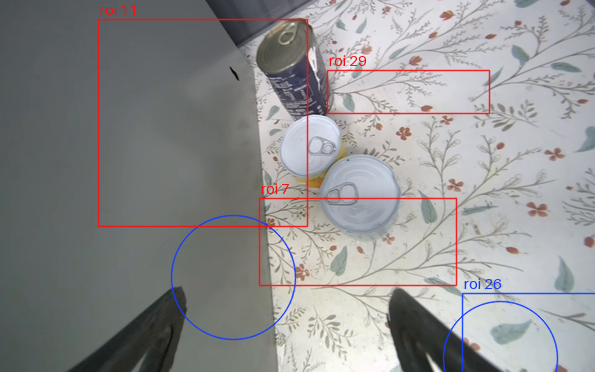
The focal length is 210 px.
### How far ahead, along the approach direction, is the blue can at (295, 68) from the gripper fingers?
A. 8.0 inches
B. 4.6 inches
A.

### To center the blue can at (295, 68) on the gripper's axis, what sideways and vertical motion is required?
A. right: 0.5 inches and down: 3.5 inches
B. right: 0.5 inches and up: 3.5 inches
B.

